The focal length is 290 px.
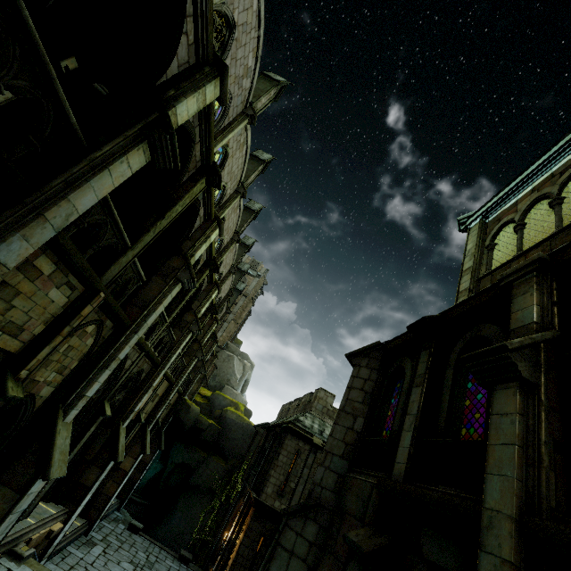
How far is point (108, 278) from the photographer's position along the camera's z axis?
7535 millimetres

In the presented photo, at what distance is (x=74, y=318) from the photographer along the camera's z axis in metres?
6.82

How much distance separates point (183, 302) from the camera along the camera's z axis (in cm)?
1377

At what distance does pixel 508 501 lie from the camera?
9.21ft

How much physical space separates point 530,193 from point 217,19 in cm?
1279

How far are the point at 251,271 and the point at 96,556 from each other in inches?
1547

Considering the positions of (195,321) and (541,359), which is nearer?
(541,359)

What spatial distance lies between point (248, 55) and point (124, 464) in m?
23.8

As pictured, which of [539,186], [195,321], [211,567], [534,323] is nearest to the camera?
[534,323]

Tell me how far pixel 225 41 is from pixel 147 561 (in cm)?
2747

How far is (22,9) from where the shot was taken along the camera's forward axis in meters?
3.43

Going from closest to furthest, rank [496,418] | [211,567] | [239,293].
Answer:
[496,418]
[211,567]
[239,293]

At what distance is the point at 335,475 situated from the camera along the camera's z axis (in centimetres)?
675

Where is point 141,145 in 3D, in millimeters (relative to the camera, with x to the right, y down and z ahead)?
(-2837, -2749, 5621)

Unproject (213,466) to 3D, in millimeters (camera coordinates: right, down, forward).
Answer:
(-6753, 16987, 26844)

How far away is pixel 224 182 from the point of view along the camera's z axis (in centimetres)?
1886

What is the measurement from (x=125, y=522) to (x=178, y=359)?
12335 mm

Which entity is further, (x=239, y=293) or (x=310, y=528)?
(x=239, y=293)

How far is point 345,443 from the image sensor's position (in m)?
7.12

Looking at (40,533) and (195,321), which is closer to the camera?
(40,533)

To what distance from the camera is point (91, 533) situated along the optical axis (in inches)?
635

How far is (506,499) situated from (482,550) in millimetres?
543

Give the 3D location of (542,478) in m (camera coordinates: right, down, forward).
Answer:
(2.50, 1.88, 2.78)
